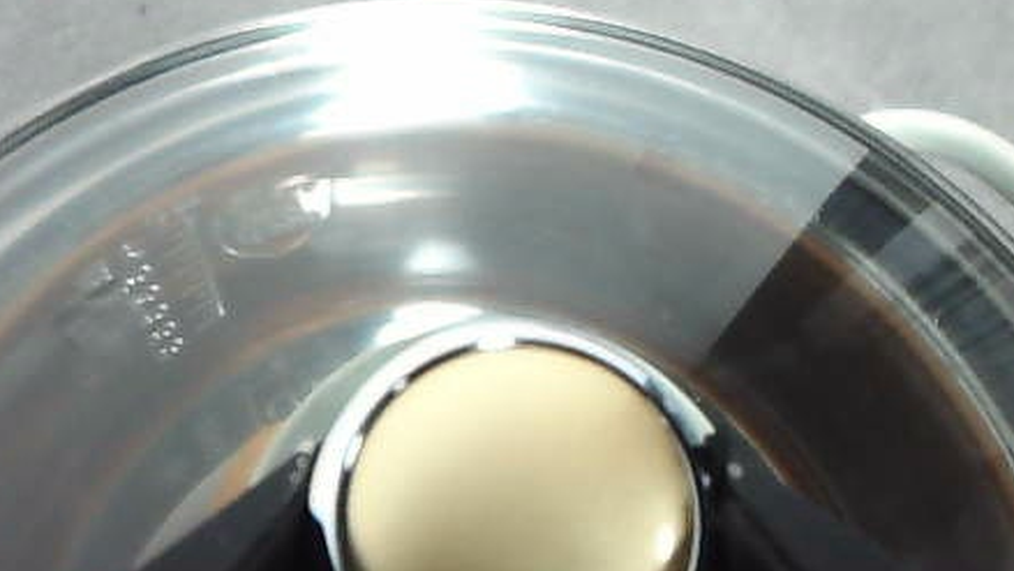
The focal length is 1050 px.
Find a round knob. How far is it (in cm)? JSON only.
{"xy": [520, 484], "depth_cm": 11.0}
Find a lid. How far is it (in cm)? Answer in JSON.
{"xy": [72, 350], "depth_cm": 19.5}
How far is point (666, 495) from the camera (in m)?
0.11
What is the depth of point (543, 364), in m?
0.12
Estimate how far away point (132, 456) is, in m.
0.20
